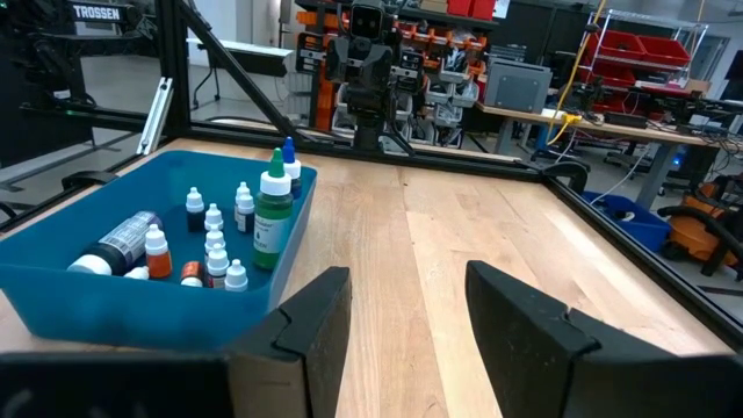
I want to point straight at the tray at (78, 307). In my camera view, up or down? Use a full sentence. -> The gripper, to aim squarely at the tray at (78, 307), must move in the image down.
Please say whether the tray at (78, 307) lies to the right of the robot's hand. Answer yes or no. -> No
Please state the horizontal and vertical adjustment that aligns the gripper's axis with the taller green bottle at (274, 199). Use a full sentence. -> The gripper should go 10.2 centimeters to the left and 5.5 centimeters down.
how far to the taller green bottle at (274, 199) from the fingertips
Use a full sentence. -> The straight-line distance between the gripper tips and the taller green bottle at (274, 199) is 25.7 centimeters.
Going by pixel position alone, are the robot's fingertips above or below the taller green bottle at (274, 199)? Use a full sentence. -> The robot's fingertips appear below the taller green bottle at (274, 199) in the picture.
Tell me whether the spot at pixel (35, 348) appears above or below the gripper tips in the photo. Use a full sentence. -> In the photo, the spot at pixel (35, 348) is below the gripper tips.
